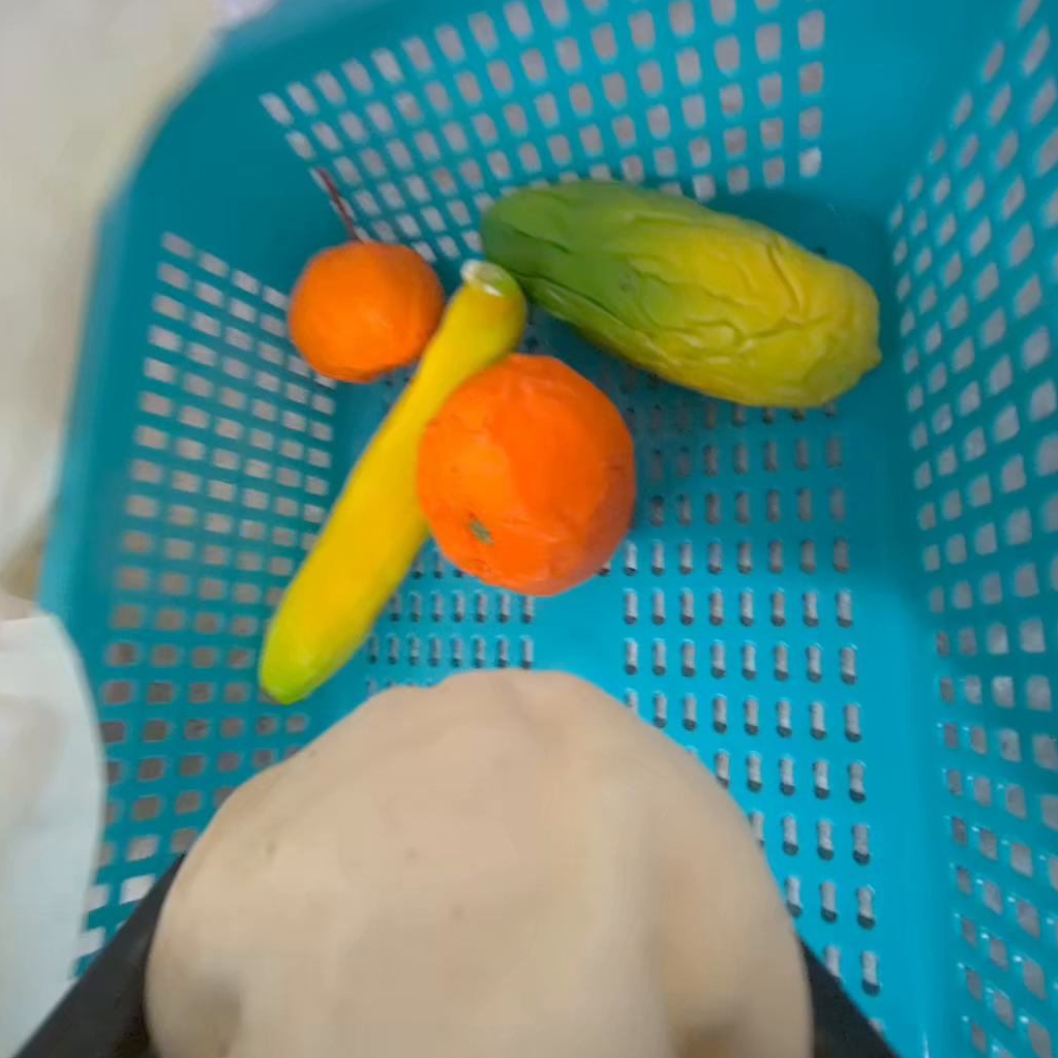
1. With left and right reversed by mistake, which of the long green-yellow fruit at x=682, y=294 or the yellow banana would be picked as 'the one on the left'?
the long green-yellow fruit
2. Switching this landscape shot to portrait by rotating it 90 degrees to the right, is the long green-yellow fruit at x=682, y=294 above or below the yellow banana?
below
3. Sorting by position in the frame with the highest in the image listed first, which of the yellow banana or the long green-yellow fruit at x=682, y=294 comes first?
the long green-yellow fruit
